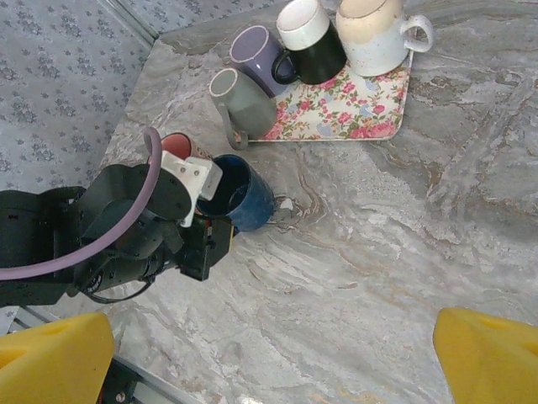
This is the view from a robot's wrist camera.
**Question:** How should the gripper move sideways to get away from the cream mug at x=374, y=38: to the left or to the right?
**Answer:** left

**Question:** which side of the image does the blue mug at x=248, y=198 need to move toward to line up with the gripper?
**Answer:** right

**Question:** Which direction should the gripper move sideways to line up with the grey mug at x=239, y=96?
**Answer:** left

